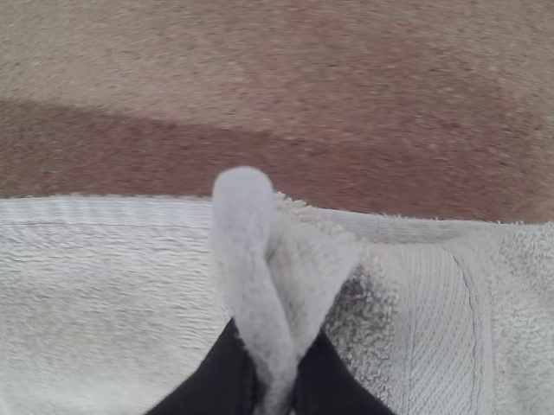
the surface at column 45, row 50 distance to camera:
14.7 cm
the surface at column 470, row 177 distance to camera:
15.5 cm
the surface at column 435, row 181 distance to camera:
15.5 cm
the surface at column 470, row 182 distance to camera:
15.5 cm
